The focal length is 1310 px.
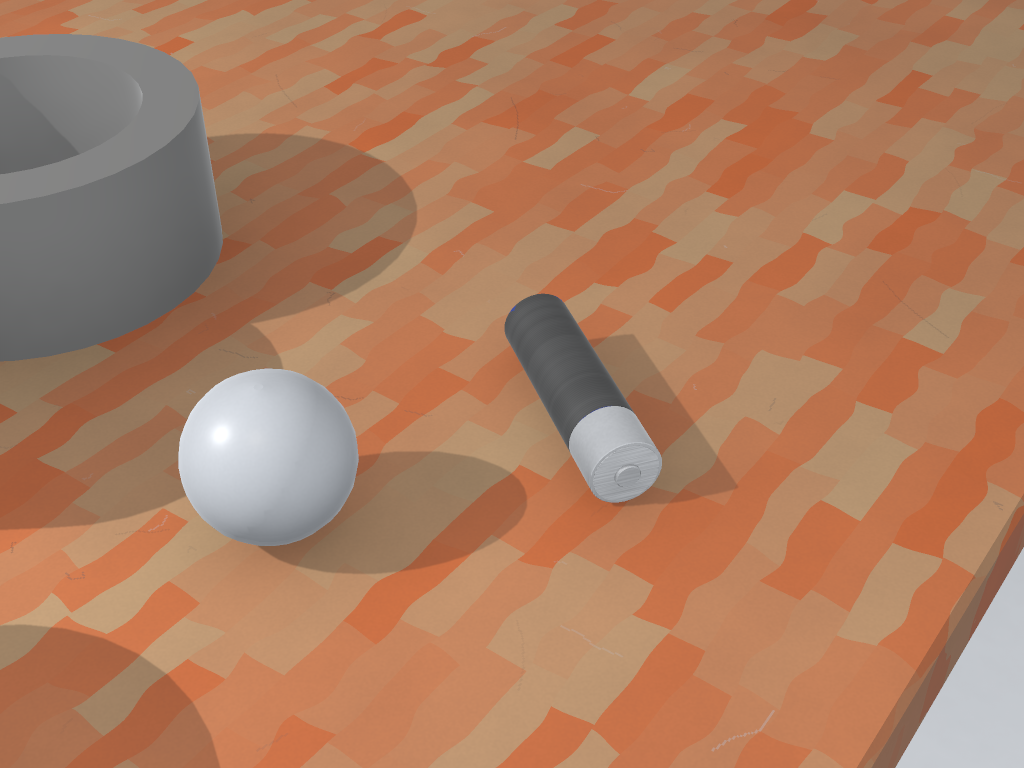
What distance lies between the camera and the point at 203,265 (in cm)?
38.5

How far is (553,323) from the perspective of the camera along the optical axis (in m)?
0.338

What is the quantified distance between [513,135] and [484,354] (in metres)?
0.129

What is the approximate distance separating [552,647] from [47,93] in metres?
0.249

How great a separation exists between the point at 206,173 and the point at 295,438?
0.135 meters

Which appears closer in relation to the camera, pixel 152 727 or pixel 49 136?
pixel 152 727

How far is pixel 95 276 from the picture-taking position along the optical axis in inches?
13.83

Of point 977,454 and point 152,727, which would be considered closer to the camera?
point 152,727

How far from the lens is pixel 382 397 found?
343 millimetres

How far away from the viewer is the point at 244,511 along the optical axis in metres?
0.278

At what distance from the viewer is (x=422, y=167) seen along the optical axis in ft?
1.449

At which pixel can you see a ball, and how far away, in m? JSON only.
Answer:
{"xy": [268, 457], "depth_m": 0.275}

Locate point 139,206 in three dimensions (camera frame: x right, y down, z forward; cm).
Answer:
(-10.0, -4.8, 35.1)

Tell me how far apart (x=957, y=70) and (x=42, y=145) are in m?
0.333

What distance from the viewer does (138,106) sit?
15.43 inches

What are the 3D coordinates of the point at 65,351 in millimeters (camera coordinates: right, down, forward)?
(-123, -9, 359)

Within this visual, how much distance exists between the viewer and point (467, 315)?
37.3 centimetres

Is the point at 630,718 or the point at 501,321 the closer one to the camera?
the point at 630,718
